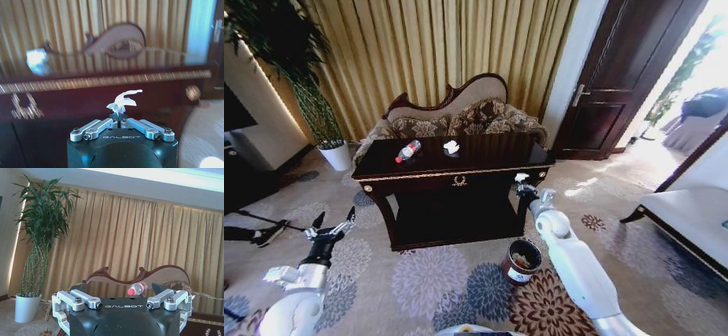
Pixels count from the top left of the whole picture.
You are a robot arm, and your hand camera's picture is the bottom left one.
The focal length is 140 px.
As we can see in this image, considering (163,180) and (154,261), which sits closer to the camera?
(163,180)

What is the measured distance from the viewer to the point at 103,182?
227.1 cm

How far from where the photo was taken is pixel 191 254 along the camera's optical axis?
2.813 m

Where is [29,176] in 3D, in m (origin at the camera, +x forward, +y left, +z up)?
(2.396, 1.464, 1.356)

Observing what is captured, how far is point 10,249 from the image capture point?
252.5 cm

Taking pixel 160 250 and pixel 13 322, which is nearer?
pixel 13 322

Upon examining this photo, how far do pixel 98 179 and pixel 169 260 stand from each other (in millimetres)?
2016

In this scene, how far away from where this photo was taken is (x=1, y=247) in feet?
7.576

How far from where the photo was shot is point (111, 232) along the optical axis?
2.757 meters

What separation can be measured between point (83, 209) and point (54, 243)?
0.876m

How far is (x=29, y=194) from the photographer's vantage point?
7.620ft

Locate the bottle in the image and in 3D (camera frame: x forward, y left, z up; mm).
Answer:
(137, 288), at (719, -130, -184)

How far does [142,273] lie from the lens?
2206 mm

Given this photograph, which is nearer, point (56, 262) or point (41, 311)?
point (41, 311)

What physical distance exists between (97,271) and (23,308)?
1115mm

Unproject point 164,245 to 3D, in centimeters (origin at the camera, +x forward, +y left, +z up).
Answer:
(282.2, -107.1, 17.5)

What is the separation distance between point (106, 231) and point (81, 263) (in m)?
0.820

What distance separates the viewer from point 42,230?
192.7 centimetres
